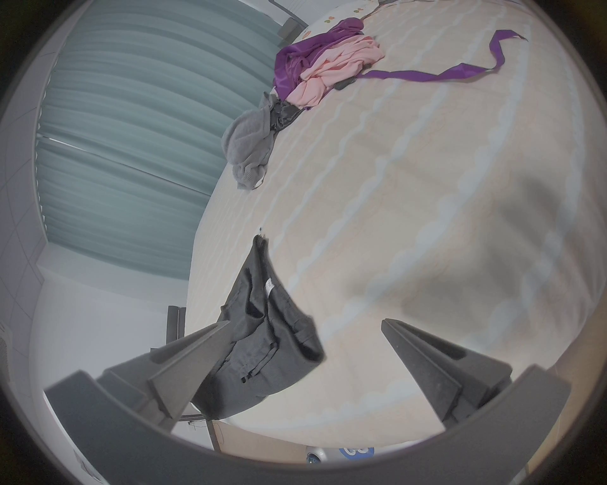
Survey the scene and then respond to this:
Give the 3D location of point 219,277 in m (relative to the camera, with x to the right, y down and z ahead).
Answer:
(-0.249, 0.104, 0.450)

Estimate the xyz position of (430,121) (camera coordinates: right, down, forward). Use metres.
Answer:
(0.124, -0.119, 0.112)

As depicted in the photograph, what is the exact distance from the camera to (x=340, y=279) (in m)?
0.15

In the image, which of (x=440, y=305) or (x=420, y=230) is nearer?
(x=440, y=305)

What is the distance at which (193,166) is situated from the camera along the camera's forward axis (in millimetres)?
1283

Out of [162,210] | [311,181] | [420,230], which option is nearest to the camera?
[420,230]

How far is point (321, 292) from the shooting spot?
6.52 inches

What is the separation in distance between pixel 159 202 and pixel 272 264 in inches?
74.93

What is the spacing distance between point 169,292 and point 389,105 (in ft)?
9.63

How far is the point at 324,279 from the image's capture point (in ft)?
0.55

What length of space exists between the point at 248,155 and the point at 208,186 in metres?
1.41

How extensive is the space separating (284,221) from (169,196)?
181.6 centimetres

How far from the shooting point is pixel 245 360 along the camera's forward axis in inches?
8.40

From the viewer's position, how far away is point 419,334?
0.203 ft

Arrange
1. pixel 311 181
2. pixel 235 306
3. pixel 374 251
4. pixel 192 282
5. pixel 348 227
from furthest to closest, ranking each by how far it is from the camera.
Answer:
pixel 192 282 → pixel 235 306 → pixel 311 181 → pixel 348 227 → pixel 374 251

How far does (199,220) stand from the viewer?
1689 mm

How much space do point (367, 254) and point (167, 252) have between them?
2539 millimetres

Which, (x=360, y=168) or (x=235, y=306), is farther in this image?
(x=235, y=306)

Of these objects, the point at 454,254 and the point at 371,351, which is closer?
the point at 454,254

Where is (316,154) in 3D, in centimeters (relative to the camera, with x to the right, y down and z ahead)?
(2.1, -13.9, 23.8)

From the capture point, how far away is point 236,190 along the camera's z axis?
1.835 ft

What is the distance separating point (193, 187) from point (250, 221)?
5.009 feet

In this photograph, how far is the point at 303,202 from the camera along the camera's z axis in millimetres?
231
